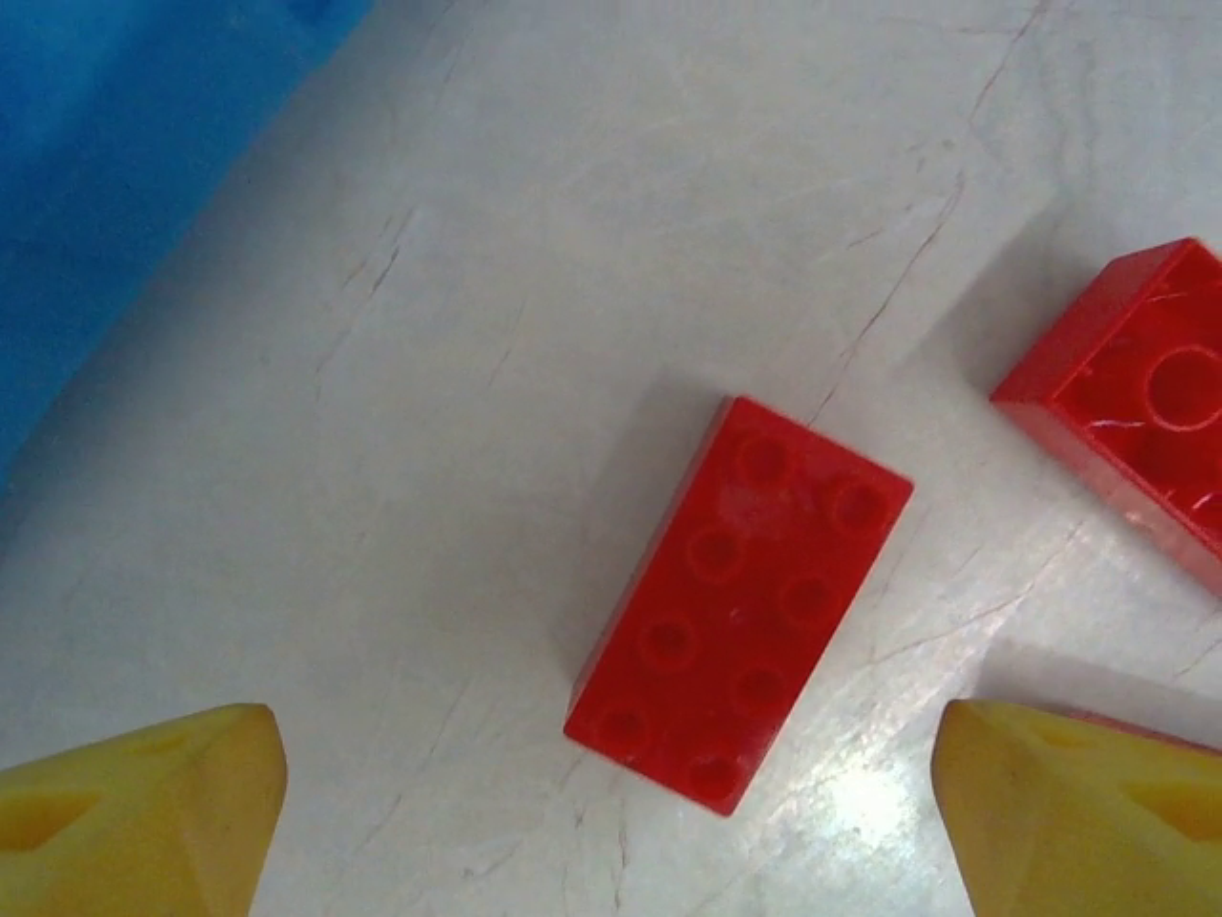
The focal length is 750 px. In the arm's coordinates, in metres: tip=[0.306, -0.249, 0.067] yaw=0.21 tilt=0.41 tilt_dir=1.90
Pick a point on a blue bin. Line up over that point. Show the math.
Blue bin: pixel (134, 100)
Going straight down, the gripper lands at: (614, 667)
Error right in the picture ≈ -0.056 m
Error up in the picture ≈ 0.079 m
Picture right, in the arm's axes = (cos(yaw), sin(yaw)) = (cos(0.21), sin(0.21)) = (0.978, 0.208)
Picture up, in the arm's axes = (-sin(yaw), cos(yaw)) = (-0.208, 0.978)
Move = error right × picture right + error up × picture up = -0.056 × (0.978, 0.208) + 0.079 × (-0.208, 0.978) = (-0.071, 0.066) m
Target = tip + move = (0.306, -0.249) + (-0.071, 0.066) = (0.235, -0.183) m
Distance to move = √((-0.071)² + 0.066²) = 0.097 m
Lined up before moving (within 0.02 m)? 0.097 ≥ 0.02, so no
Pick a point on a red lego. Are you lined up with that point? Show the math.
Red lego: pixel (766, 549)
Going straight down, the gripper lands at: (614, 667)
Error right in the picture ≈ 0.025 m
Error up in the picture ≈ 0.019 m
Picture right, in the arm's axes = (cos(yaw), sin(yaw)) = (cos(0.21), sin(0.21)) = (0.978, 0.208)
Picture up, in the arm's axes = (-sin(yaw), cos(yaw)) = (-0.208, 0.978)
Move = error right × picture right + error up × picture up = 0.025 × (0.978, 0.208) + 0.019 × (-0.208, 0.978) = (0.020, 0.024) m
Target = tip + move = (0.306, -0.249) + (0.020, 0.024) = (0.326, -0.225) m
Distance to move = √(0.020² + 0.024²) = 0.031 m
Lined up (within 0.02 m)? 0.031 ≥ 0.02, so no
